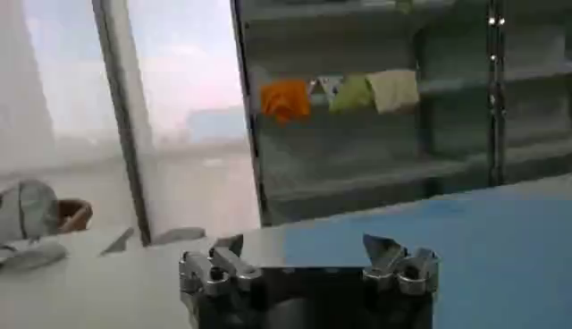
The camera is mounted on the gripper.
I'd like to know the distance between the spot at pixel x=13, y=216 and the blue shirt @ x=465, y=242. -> 1.63 m
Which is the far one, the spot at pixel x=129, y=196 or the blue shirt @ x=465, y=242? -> The spot at pixel x=129, y=196
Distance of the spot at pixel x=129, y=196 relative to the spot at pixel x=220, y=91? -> 0.81 m
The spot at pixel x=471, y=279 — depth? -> 0.36 m
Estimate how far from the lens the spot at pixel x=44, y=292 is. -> 0.47 m
